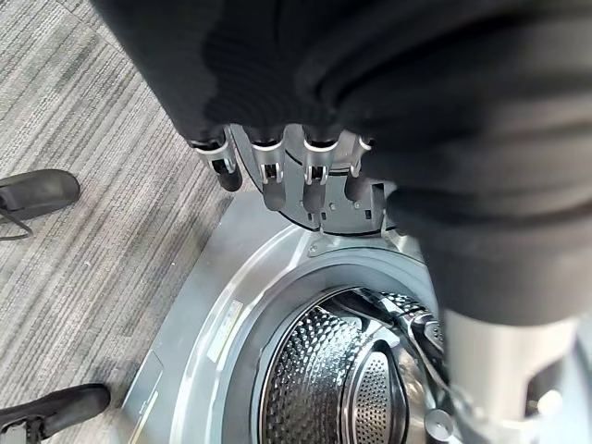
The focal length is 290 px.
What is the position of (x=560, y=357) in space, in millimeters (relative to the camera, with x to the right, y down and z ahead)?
(59, 28, 66)

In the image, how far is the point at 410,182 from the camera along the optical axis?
65mm

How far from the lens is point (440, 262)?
0.068m

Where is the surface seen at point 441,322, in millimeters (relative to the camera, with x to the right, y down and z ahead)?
(38, 23, 80)

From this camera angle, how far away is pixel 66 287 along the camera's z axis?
49.7cm

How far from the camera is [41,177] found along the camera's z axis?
455mm

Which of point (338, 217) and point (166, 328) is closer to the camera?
point (338, 217)

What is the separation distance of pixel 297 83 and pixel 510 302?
0.067m

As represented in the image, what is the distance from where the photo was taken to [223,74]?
68mm

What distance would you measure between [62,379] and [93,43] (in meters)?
0.584

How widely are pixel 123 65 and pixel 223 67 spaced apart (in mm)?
602

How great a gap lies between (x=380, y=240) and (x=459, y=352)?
10.13 inches

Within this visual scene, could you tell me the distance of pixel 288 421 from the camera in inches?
17.96

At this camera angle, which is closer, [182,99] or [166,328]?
[182,99]

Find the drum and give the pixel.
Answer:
(342,379)

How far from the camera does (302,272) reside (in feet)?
1.299

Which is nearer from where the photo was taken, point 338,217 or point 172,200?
point 338,217

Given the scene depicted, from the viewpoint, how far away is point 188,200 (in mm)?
599
